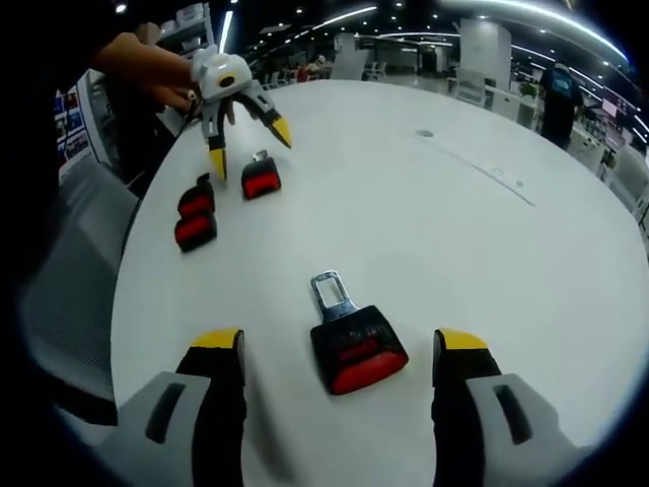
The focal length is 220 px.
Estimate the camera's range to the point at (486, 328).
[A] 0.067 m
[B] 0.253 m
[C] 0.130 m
[C] 0.130 m
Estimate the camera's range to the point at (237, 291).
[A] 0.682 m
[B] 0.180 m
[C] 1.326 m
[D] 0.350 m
[B] 0.180 m
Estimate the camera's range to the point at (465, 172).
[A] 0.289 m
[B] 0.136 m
[A] 0.289 m
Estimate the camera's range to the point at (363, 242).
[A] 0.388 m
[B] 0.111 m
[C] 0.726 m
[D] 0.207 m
[D] 0.207 m
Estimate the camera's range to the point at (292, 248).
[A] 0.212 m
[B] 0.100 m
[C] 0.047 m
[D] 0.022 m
[A] 0.212 m
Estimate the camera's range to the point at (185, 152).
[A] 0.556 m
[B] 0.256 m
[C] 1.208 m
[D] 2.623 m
[A] 0.556 m
